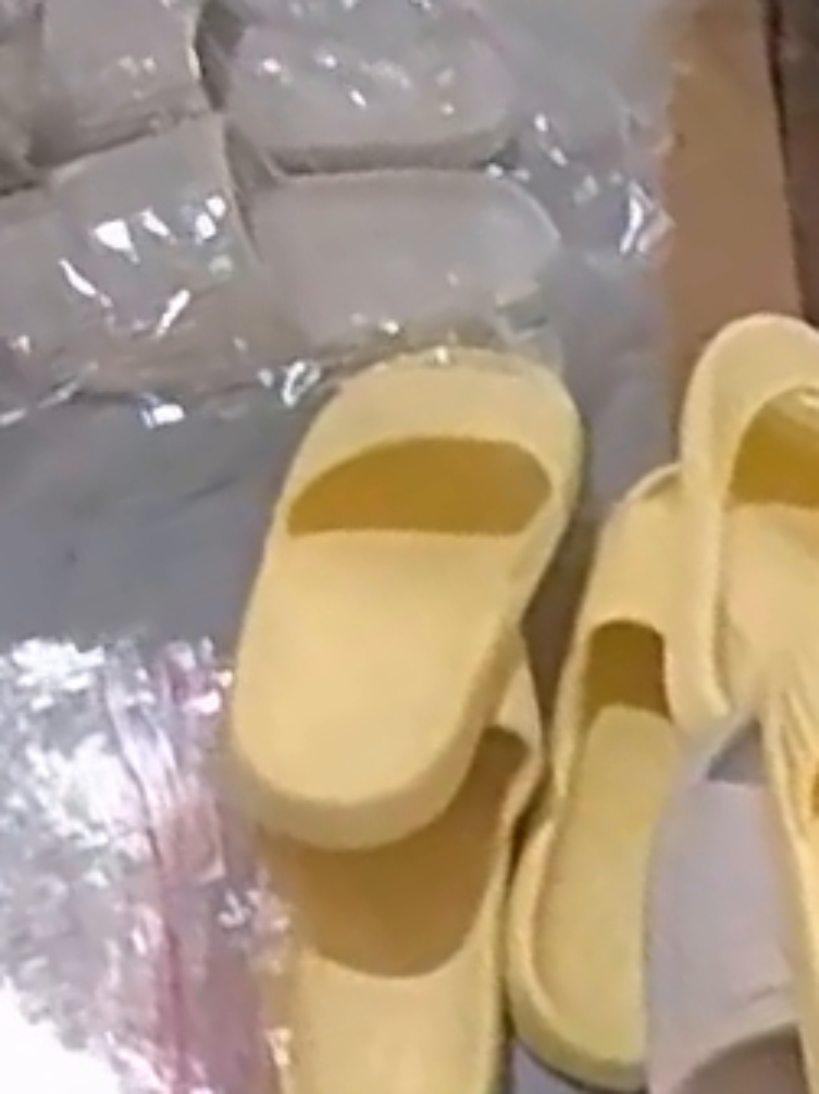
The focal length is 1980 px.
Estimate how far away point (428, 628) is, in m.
0.712
